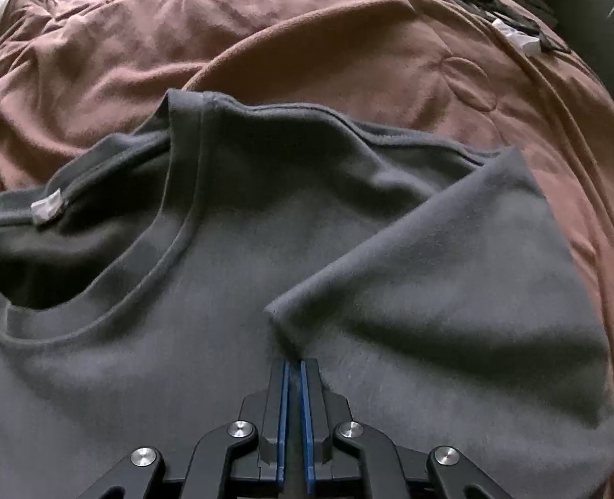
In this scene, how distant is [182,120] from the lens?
0.437 feet

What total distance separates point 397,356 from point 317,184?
0.086 meters

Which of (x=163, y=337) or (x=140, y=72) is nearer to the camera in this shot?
(x=163, y=337)

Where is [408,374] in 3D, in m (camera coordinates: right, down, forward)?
(0.044, 0.052, 0.120)

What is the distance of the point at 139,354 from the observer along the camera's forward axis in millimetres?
113

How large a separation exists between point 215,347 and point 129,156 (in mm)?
107

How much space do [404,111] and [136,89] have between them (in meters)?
0.168

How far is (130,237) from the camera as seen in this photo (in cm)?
13.0

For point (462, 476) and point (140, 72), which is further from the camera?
point (140, 72)

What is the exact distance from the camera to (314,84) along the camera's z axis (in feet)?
0.569

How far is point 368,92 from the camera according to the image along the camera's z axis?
17.9cm

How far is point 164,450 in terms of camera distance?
97mm

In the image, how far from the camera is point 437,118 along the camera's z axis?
0.183 m

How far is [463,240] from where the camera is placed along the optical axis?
0.141 m

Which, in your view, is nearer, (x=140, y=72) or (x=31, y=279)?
(x=31, y=279)

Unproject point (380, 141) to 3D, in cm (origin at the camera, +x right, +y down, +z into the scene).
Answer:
(4.0, -6.0, 16.1)

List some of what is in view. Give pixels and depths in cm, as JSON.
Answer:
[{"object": "pink-brown blanket", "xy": [339, 47], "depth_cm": 17.9}, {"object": "grey t-shirt", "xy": [198, 320], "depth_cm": 12.2}]

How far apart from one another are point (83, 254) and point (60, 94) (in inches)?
5.06
